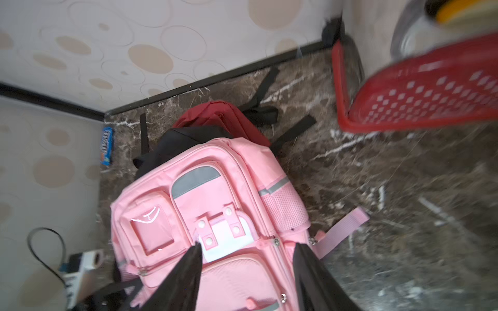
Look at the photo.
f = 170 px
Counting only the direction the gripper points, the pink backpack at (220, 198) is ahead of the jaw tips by 18 centimeters.
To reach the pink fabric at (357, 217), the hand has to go right.
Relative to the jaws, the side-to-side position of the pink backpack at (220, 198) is 5 centimeters to the left.
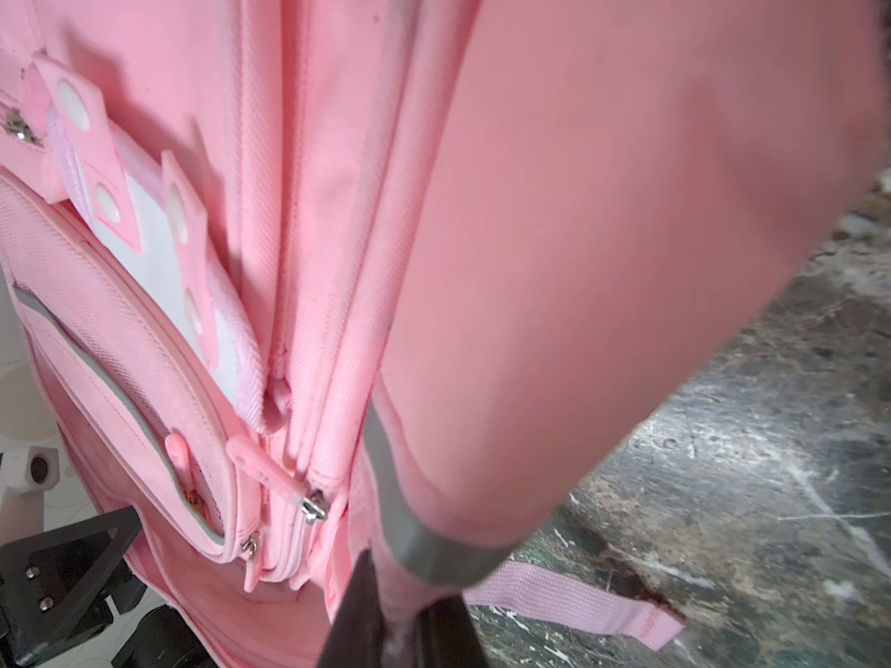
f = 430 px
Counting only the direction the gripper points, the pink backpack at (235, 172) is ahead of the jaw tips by 3 centimeters.
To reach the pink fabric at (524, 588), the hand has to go right.
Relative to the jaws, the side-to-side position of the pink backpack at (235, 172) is 3 centimeters to the left.
